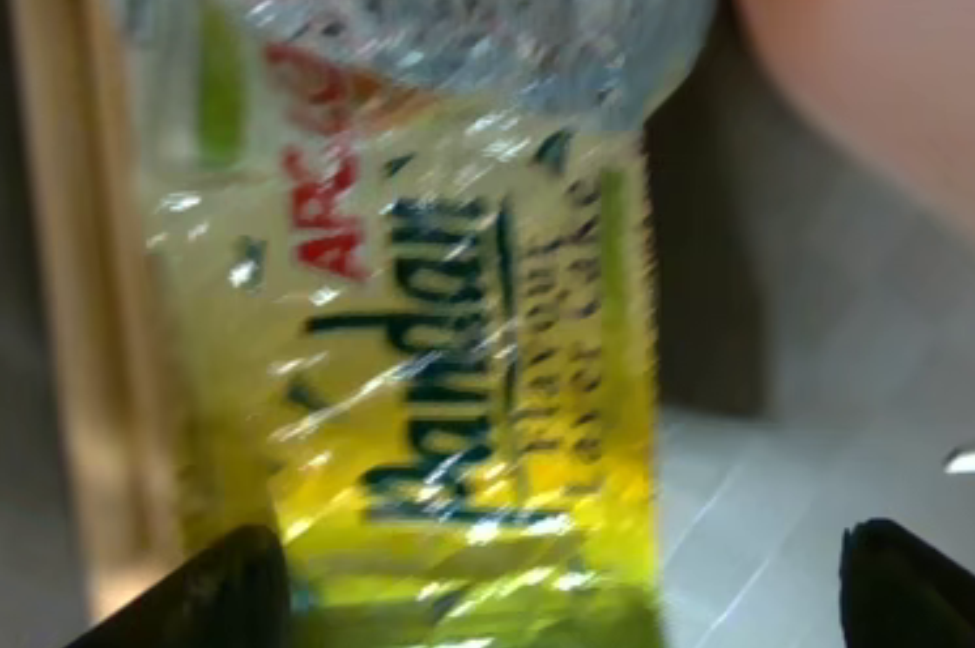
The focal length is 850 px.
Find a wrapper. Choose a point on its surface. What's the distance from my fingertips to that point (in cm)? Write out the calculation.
Where the fingertips would meet: at (557, 568), depth ~ 9.5 cm
Wrapper: at (398, 231), depth ~ 9.0 cm
Ahead = object depth - fingertip depth = 9.0 - 9.5 = -0.5 cm
Right of the fingertips ~ -1.7 cm
Down from the fingertips ~ -3.8 cm
Total distance = sqrt(ahead**2 + right**2 + down**2) = sqrt((-0.5)**2 + (-1.7)**2 + (-3.8)**2) = 4.2 cm
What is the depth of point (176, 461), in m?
0.094
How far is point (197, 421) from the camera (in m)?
0.092
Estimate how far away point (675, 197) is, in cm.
10.3
